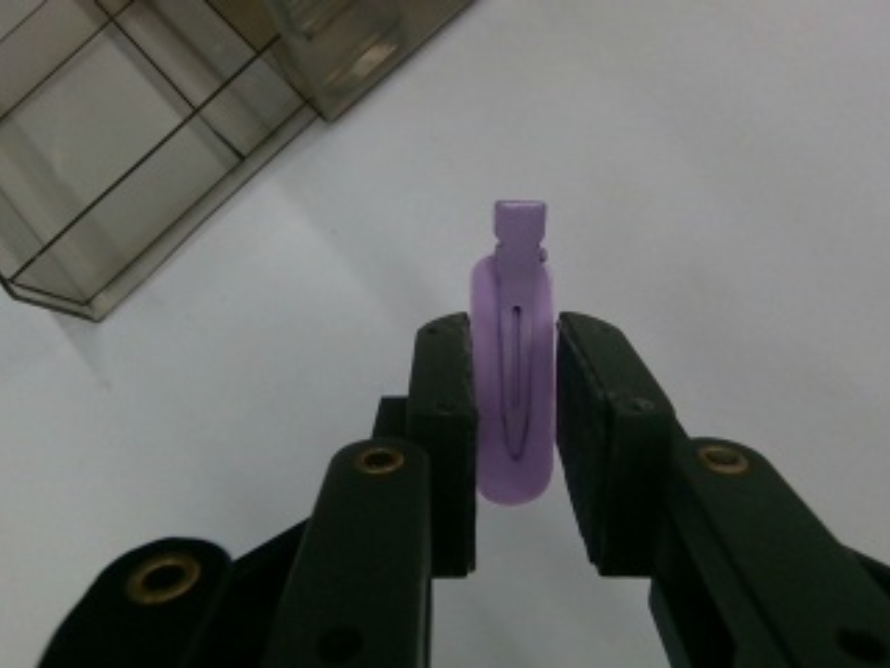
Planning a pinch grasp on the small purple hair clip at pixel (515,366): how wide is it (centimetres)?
1.3 cm

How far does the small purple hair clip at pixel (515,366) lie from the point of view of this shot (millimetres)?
95 mm

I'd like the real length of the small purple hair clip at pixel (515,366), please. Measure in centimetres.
4.8 cm

